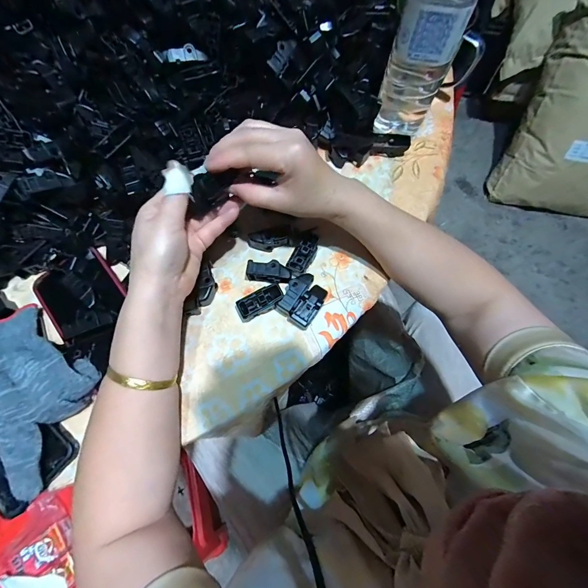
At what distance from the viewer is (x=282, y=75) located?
0.37 m

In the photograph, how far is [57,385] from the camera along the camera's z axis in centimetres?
28.1

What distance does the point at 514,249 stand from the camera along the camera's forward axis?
50.41 inches

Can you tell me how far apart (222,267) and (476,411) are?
0.30 meters

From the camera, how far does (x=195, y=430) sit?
306mm

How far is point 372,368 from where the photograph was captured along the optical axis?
67.0 centimetres

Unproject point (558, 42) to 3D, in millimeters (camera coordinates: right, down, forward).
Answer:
(901, -856, 1065)

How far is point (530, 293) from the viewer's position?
1.25 metres

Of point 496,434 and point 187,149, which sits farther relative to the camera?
point 187,149

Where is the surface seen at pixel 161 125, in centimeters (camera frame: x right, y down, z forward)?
(-15.1, -19.2, 35.7)

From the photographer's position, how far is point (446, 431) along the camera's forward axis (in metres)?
0.32

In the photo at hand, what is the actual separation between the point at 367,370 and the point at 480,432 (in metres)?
0.41

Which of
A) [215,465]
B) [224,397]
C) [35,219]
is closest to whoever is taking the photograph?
[224,397]

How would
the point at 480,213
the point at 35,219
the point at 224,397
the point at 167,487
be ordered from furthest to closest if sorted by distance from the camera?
the point at 480,213 > the point at 35,219 > the point at 224,397 > the point at 167,487

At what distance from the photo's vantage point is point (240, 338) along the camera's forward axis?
1.091ft

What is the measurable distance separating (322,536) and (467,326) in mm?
247

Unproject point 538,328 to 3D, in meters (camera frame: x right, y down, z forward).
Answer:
(0.224, 0.032, 0.288)

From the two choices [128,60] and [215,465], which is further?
[215,465]

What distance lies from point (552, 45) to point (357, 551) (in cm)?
162.8

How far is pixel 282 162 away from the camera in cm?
25.2

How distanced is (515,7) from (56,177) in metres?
1.76

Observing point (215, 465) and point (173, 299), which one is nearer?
point (173, 299)

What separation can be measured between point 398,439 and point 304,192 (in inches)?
9.98
